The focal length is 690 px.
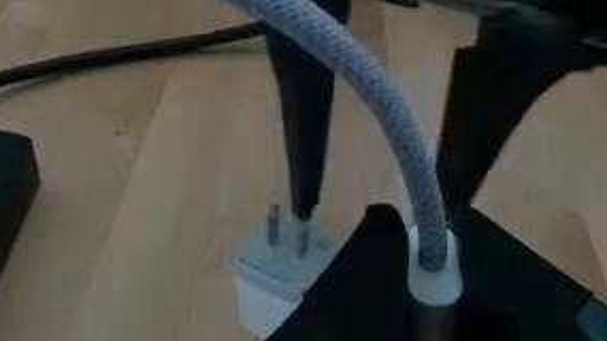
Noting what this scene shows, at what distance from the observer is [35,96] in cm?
39.7

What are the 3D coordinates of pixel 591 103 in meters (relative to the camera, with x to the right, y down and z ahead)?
(0.167, -0.039, 0.387)

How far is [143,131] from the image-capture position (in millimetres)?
372

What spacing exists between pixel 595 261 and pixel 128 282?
199mm

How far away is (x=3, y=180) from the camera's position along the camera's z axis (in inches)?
12.01

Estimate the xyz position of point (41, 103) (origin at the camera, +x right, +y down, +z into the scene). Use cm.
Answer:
(-14.4, -3.8, 39.1)

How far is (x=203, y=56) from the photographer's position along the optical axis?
0.43 m

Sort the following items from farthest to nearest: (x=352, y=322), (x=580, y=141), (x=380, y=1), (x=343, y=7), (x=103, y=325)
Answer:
(x=380, y=1) > (x=580, y=141) > (x=103, y=325) > (x=343, y=7) > (x=352, y=322)

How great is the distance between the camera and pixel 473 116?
23.4 centimetres

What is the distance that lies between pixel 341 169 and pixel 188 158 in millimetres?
78

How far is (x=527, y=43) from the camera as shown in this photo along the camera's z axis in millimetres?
216

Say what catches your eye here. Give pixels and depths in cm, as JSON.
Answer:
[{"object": "USB", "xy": [429, 286], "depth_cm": 8.7}]

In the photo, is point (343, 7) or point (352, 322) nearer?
point (352, 322)

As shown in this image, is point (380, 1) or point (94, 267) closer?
point (94, 267)

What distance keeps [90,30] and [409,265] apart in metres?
0.41

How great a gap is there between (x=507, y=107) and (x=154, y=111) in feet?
0.72

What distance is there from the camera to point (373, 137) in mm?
365

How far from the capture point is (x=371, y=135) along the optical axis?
1.204 ft
